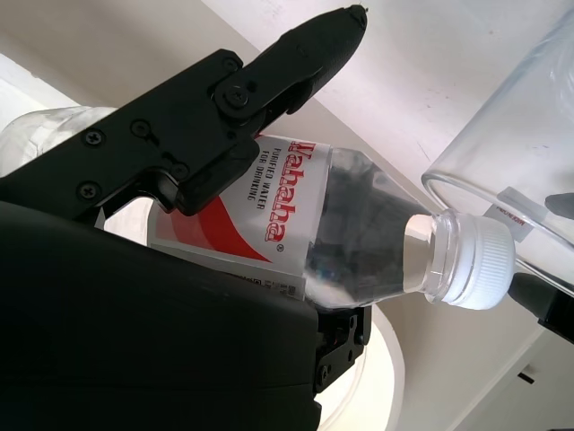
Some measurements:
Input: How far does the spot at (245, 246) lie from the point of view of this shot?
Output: 9.1 cm
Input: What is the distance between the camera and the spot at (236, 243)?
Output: 9.1 cm
